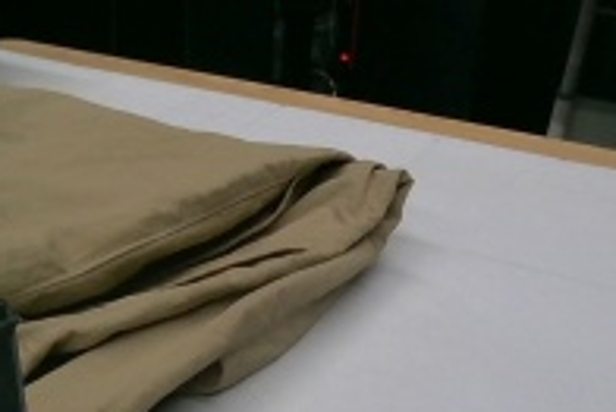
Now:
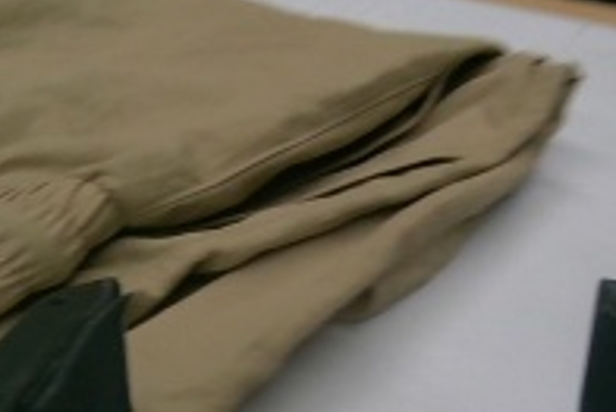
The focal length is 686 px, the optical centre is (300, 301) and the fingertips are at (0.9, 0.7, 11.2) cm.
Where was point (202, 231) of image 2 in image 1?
[63, 316]
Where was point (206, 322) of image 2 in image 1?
[60, 394]
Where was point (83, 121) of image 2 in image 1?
out of view
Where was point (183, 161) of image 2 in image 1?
[49, 254]
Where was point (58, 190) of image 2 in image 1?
out of view
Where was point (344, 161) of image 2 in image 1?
[206, 255]
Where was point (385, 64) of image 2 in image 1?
[241, 170]
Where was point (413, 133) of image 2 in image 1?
[269, 229]
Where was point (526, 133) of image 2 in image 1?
[365, 228]
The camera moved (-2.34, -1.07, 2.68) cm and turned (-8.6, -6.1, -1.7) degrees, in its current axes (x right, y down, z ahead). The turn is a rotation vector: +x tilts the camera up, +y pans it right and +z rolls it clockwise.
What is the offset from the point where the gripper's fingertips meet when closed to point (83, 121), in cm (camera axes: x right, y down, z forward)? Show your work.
In image 1: out of view, so can't triangulate
Estimated depth ≈ 25.5 cm
Right of the camera = (x - centre x) × depth / focal length = (83 - 300) × 25.5 / 686 = -8.1 cm
Down from the camera = (y - centre y) × depth / focal length = (121 - 301) × 25.5 / 686 = -6.7 cm
Offset = (right, down, depth) - fingertips = (-8.1, -6.7, 25.5) - (0.9, 0.7, 11.2) = (-9.0, -7.4, 14.3) cm
If I closed now, would that point be between the fingertips? no
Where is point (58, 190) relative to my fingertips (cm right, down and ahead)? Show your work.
In image 1: out of view, so can't triangulate
Estimated depth ≈ 22.0 cm
Right of the camera = (x - centre x) × depth / focal length = (58 - 300) × 22.0 / 686 = -7.8 cm
Down from the camera = (y - centre y) × depth / focal length = (190 - 301) × 22.0 / 686 = -3.6 cm
Offset = (right, down, depth) - fingertips = (-7.8, -3.6, 22.0) - (0.9, 0.7, 11.2) = (-8.7, -4.3, 10.8) cm
If I closed now, would that point be between the fingertips? no
